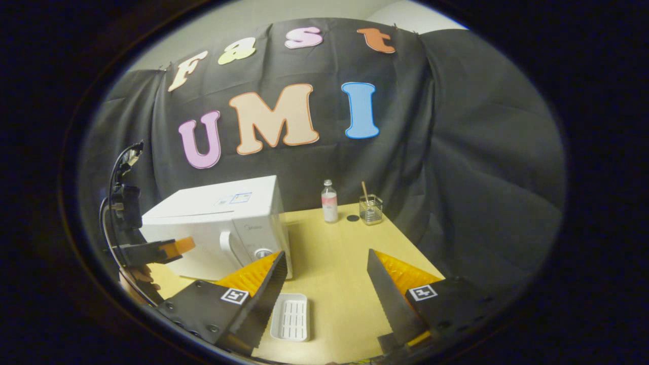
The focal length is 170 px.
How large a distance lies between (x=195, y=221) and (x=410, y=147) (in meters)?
0.862

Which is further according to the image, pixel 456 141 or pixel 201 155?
pixel 201 155

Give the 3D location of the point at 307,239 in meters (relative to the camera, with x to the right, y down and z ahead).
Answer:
(-0.062, 0.211, 0.547)

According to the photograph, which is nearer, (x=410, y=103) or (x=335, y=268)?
(x=335, y=268)

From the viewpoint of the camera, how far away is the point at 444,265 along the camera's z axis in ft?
2.100

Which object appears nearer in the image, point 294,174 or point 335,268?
point 335,268

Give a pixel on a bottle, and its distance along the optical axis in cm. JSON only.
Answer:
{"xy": [330, 201], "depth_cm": 59.8}

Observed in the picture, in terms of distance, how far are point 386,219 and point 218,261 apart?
0.601 meters

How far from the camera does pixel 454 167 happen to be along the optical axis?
56.0cm

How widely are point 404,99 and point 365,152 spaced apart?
36.1cm

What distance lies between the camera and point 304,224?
2.104ft

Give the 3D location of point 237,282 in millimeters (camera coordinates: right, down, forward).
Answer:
(-58, 72, 79)

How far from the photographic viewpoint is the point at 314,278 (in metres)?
0.375

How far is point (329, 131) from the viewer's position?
635 mm

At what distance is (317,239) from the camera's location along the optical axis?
542mm

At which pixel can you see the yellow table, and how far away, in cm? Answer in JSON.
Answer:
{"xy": [334, 263], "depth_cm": 42.3}

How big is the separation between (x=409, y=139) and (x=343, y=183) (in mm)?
404

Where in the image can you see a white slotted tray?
(289,317)

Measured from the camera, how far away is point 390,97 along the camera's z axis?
58.7 cm

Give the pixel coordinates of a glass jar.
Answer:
(370, 209)

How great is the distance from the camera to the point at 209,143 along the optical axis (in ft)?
1.889
